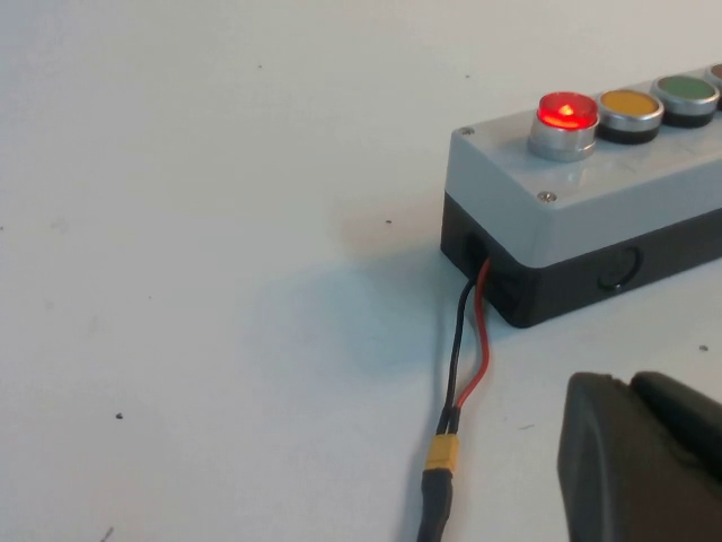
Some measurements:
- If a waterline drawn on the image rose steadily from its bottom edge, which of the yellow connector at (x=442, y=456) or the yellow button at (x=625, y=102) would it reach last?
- The yellow button.
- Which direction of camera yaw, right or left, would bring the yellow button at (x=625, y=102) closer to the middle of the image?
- Right.
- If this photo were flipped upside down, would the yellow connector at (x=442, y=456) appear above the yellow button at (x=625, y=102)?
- Yes.
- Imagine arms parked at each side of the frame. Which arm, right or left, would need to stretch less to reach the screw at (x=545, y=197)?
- Right.
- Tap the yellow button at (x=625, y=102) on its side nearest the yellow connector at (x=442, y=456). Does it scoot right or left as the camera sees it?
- Right.
